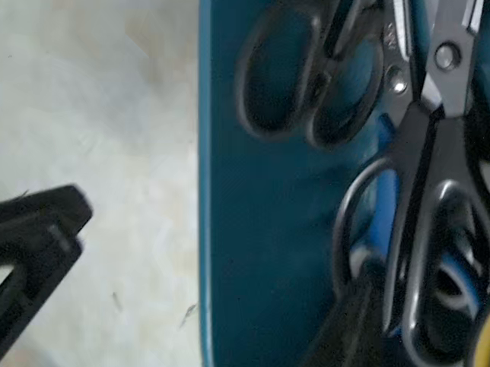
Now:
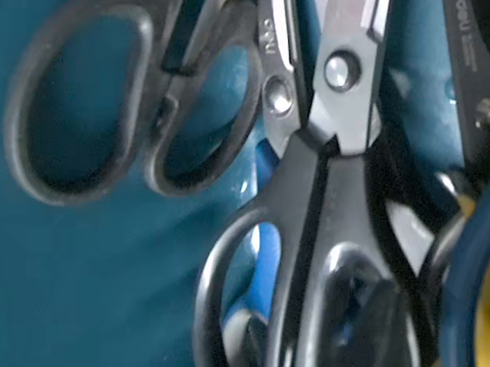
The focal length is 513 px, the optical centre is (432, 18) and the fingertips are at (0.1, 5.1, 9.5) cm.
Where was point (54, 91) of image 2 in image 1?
[260, 60]
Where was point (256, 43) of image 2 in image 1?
[381, 41]
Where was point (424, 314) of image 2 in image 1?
out of view
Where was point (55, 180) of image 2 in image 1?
[258, 120]
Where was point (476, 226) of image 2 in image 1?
out of view
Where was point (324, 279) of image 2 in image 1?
[432, 207]
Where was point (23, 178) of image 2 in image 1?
[243, 114]
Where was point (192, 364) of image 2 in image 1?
[323, 285]
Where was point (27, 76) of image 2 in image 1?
[251, 47]
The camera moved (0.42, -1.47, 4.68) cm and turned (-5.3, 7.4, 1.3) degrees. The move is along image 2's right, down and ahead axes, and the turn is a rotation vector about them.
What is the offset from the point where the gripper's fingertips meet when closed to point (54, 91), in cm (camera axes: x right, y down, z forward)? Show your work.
Same point in image 1: (260, 60)
Lens distortion: small
Corrected for the turn = (260, 60) rotated by (5.3, -7.4, -1.3) degrees = (184, 18)
Parallax in x = 184 - 54 = 130 px
Pixels from centre = 184 - 432 = -248 px
Depth = (focal length * move right - pixels from centre * move ahead) / parallax = (513 * 0.42 - (-248) * 4.68) / 130 = (215.46 - (-1160.64)) / 130 = 1376.1 / 130 = 10.6 cm
Right of the camera = (x - centre x) * depth / focal length = (54 - 432) * 10.6 / 513 = -7.8 cm
Down from the camera = (y - centre y) * depth / focal length = (91 - 18) * 10.6 / 513 = 1.5 cm
Offset = (right, down, depth) - fingertips = (-7.8, 1.5, 10.6) - (0.1, 5.1, 9.5) = (-7.9, -3.6, 1.1) cm
Between the fingers? no
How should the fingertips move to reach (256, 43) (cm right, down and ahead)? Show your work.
Same point in image 1: (381, 41)
Lens distortion: small
Corrected for the turn = (381, 41) rotated by (5.3, -7.4, -1.3) degrees = (313, -5)
Parallax in x = 313 - 256 = 57 px
Pixels from centre = 313 - 432 = -119 px
Depth = (focal length * move right - pixels from centre * move ahead) / parallax = (513 * 0.42 - (-119) * 4.68) / 57 = (215.46 - (-556.92)) / 57 = 772.38 / 57 = 13.6 cm
Right of the camera = (x - centre x) * depth / focal length = (256 - 432) * 13.6 / 513 = -4.7 cm
Down from the camera = (y - centre y) * depth / focal length = (43 - 18) * 13.6 / 513 = 0.7 cm
Offset = (right, down, depth) - fingertips = (-4.7, 0.7, 13.6) - (0.1, 5.1, 9.5) = (-4.8, -4.4, 4.1) cm
Between the fingers? no
